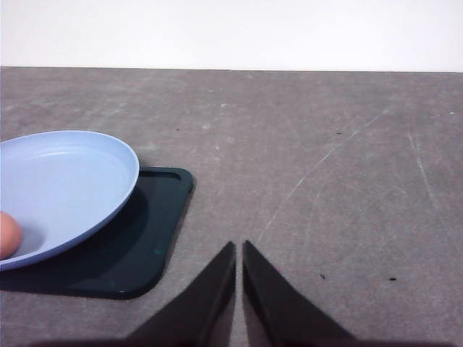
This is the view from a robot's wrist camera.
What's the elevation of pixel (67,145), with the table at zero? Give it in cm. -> 2.4
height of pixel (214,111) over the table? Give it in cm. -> 0.0
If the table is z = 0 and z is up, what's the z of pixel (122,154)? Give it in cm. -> 2.8
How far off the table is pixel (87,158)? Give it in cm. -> 1.6
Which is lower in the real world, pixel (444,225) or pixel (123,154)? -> pixel (444,225)
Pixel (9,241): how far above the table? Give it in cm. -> 2.7
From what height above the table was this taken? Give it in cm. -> 20.9
